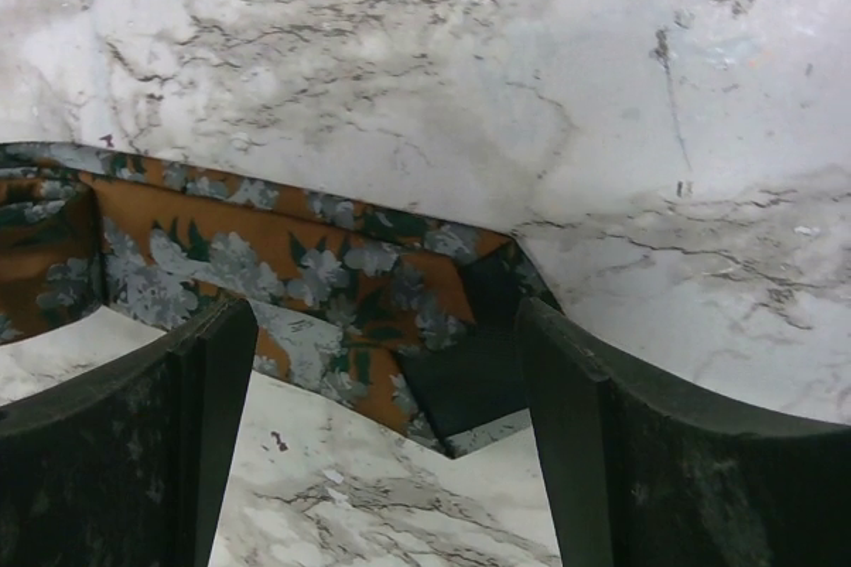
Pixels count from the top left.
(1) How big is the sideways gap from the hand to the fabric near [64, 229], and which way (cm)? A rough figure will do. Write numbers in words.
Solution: Left: twelve centimetres
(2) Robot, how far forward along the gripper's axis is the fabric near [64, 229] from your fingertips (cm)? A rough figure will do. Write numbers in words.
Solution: Five centimetres
